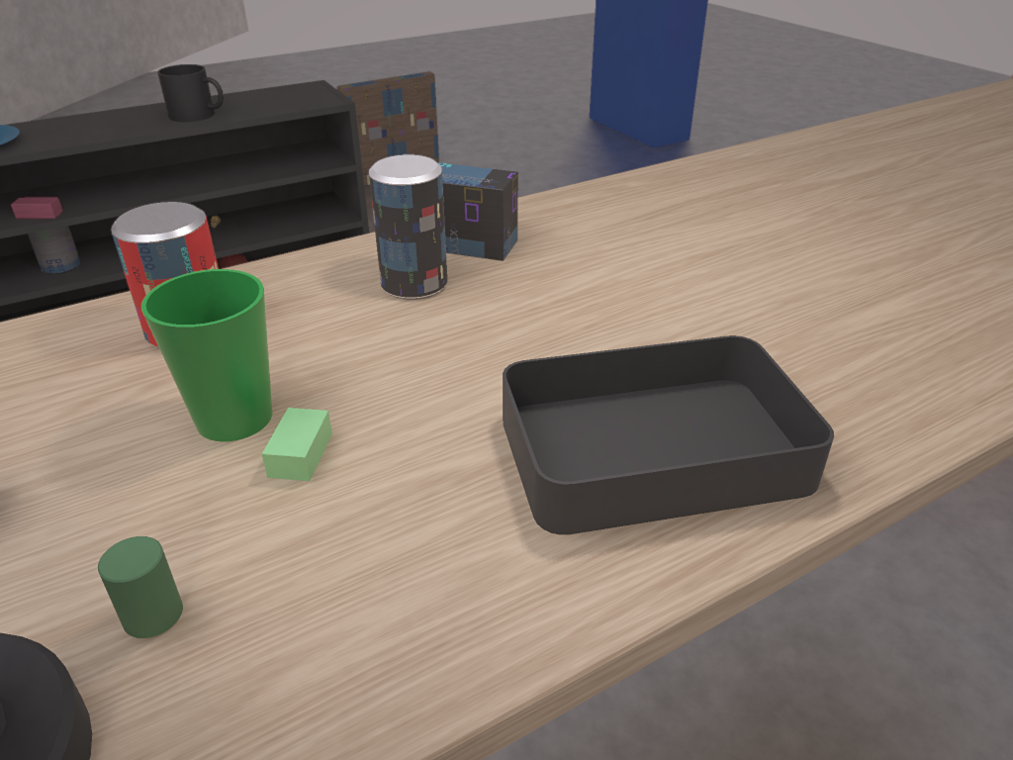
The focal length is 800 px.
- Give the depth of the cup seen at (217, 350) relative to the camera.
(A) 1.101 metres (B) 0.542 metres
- B
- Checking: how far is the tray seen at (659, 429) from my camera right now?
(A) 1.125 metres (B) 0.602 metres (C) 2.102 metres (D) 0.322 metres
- B
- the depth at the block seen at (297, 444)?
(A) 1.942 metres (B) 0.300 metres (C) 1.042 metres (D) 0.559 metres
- D
